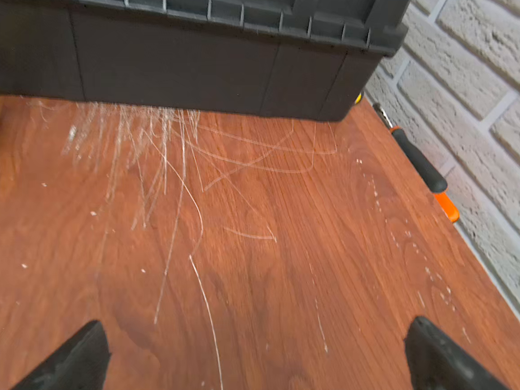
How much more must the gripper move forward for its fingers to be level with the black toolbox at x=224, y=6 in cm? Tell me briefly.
19.3 cm more.
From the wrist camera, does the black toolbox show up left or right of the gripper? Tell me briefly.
My answer: left.
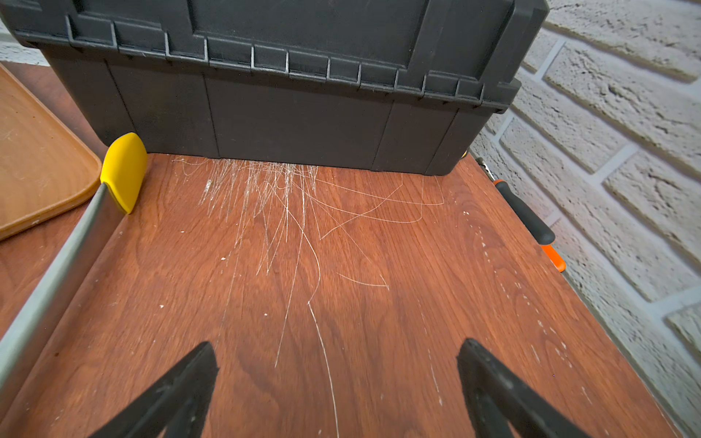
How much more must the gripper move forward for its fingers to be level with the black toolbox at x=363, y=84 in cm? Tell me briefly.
16.8 cm more.
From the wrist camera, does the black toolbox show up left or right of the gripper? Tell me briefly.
My answer: right.
